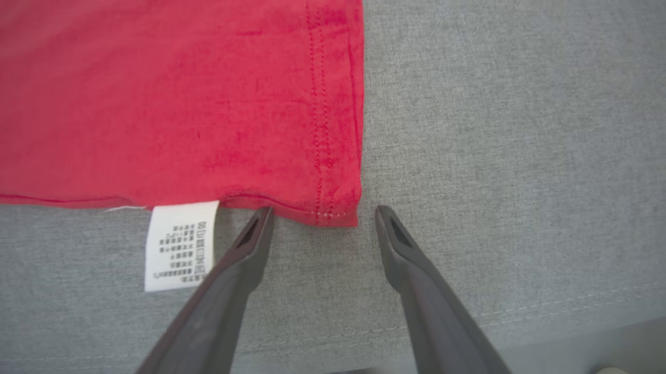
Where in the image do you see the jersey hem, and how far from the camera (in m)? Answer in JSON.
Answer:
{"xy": [325, 129], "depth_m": 0.110}

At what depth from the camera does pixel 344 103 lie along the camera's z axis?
0.366 feet

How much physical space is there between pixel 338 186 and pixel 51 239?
0.128 m

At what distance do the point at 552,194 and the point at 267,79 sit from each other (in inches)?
5.41

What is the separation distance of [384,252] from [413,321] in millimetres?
25

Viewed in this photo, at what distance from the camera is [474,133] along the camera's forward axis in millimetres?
113

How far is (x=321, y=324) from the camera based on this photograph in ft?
0.344

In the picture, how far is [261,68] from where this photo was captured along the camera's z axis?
0.374ft

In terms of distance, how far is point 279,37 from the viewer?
11.6cm

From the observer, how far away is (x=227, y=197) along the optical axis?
0.108 meters

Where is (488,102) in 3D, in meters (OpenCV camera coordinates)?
(0.072, -0.038, 0.115)

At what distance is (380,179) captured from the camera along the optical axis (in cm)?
11.0

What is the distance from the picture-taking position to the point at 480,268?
0.108 m

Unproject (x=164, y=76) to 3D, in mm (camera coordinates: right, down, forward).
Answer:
(-75, -49, 112)

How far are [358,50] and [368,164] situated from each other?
0.053m
